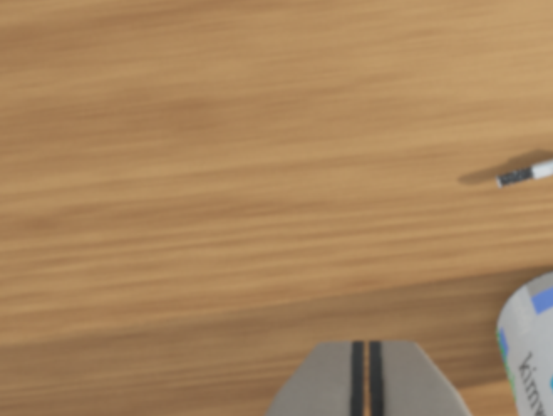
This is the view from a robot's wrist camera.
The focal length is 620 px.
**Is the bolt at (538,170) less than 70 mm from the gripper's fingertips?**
nope

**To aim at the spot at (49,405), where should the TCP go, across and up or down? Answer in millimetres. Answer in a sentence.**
I'd say 162 mm left and 182 mm down.

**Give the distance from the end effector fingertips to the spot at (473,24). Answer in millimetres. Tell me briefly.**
Looks like 160 mm.

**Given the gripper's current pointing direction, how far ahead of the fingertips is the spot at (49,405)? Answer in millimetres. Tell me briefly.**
Still 152 mm.

